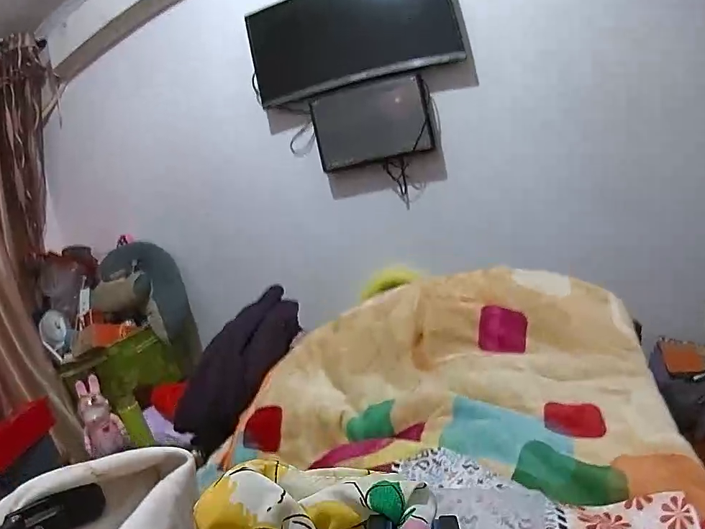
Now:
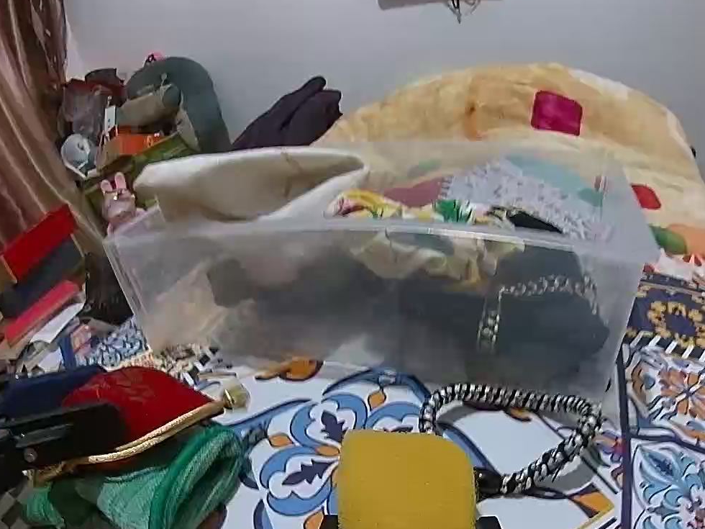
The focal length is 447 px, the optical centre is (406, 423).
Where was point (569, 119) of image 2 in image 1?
[514, 334]
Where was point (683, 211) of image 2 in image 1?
[627, 430]
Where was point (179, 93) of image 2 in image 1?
[149, 281]
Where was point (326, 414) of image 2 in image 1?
out of view
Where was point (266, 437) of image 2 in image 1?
out of view
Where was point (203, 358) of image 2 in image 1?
out of view
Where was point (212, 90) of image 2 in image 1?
[180, 281]
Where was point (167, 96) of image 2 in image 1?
[138, 284]
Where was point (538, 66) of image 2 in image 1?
[482, 274]
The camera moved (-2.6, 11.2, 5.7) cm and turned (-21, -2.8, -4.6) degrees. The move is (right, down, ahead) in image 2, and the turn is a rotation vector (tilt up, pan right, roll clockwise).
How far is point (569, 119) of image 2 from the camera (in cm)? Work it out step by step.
In image 1: (514, 334)
Lens distortion: too large to triangulate
Depth by eye ~ 57.8 cm
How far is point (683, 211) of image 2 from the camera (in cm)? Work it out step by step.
In image 1: (627, 430)
Lens distortion: too large to triangulate
Depth by eye ~ 43.5 cm
